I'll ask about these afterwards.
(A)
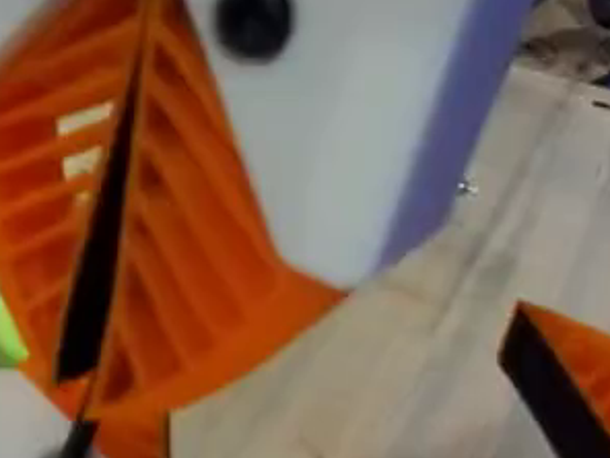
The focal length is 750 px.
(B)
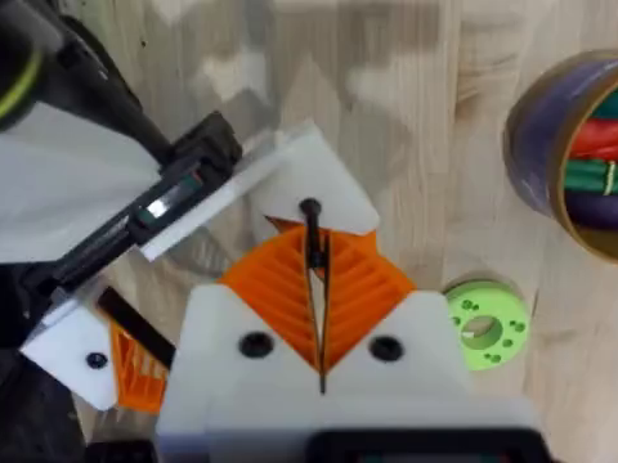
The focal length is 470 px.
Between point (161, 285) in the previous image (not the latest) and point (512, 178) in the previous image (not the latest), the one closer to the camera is point (161, 285) in the previous image (not the latest).
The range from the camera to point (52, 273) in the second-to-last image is 151 millimetres.
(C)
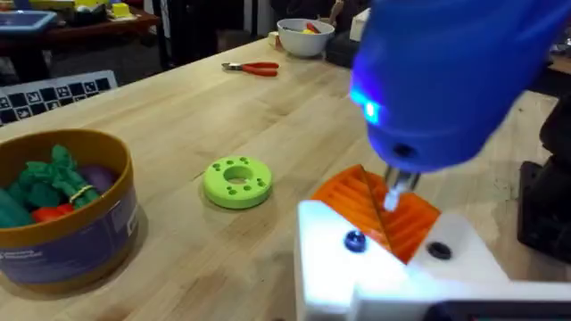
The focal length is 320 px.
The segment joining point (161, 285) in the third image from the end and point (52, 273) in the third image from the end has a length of 31 millimetres.
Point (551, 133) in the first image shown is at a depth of 798 millimetres.
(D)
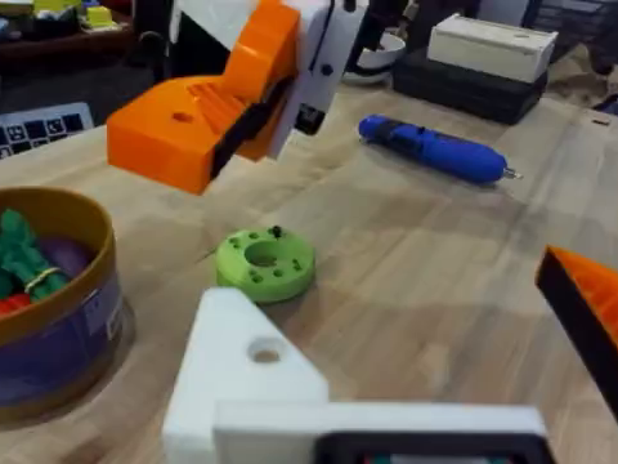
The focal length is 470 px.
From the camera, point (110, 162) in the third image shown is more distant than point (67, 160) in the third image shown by 46 millimetres.
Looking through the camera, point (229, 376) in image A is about 132 millimetres away.
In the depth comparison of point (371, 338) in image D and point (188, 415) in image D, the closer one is point (188, 415) in image D.
